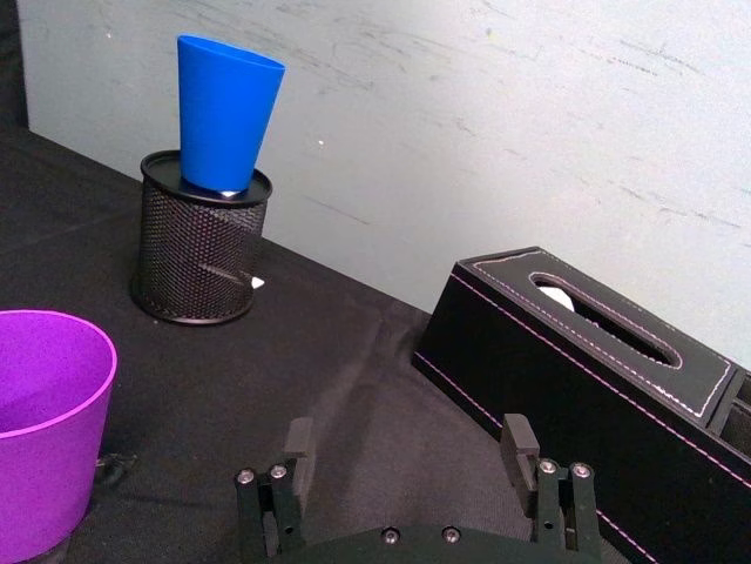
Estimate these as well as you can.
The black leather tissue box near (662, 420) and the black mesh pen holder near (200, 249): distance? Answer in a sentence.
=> From the black leather tissue box near (662, 420) to the black mesh pen holder near (200, 249) it is 0.287 meters.
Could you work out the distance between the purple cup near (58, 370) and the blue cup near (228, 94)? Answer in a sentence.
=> In the real scene, the purple cup near (58, 370) and the blue cup near (228, 94) are separated by 0.166 meters, point to point.
